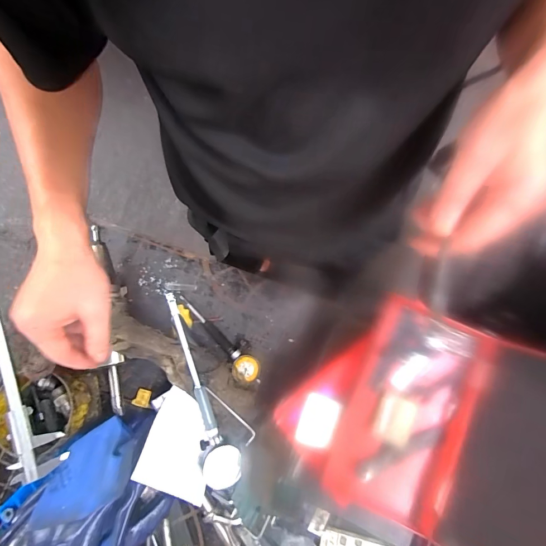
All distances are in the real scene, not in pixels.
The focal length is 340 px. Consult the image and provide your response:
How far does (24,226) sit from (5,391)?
1.157 m

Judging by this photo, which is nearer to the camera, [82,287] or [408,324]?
[82,287]

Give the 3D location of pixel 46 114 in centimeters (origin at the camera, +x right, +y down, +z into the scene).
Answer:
(-21.0, -14.7, 31.1)

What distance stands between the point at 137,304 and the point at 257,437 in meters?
0.265

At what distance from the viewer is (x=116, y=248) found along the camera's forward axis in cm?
53.8

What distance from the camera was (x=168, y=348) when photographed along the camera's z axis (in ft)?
1.526

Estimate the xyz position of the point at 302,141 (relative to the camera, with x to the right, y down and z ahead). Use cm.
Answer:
(2.4, -10.5, 27.0)

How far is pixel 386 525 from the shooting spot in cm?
43.6

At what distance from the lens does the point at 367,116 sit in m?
0.250

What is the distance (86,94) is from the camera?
348 mm

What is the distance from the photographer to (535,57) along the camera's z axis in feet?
0.743

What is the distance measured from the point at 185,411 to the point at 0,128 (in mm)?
1541

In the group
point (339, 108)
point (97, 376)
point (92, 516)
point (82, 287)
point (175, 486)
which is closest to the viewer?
point (339, 108)

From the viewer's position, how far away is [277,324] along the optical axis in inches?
20.36

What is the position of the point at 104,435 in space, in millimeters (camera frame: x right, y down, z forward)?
(-215, 207, 428)

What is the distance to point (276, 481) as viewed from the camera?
0.426 m

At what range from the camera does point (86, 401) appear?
0.457 metres

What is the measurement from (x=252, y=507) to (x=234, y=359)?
0.185 metres

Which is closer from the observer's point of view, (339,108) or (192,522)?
(339,108)

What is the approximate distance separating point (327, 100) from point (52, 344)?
324 mm

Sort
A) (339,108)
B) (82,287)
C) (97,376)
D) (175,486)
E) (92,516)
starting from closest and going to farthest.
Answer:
1. (339,108)
2. (82,287)
3. (92,516)
4. (175,486)
5. (97,376)

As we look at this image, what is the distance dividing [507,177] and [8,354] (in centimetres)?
57.3

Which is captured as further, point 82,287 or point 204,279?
point 204,279
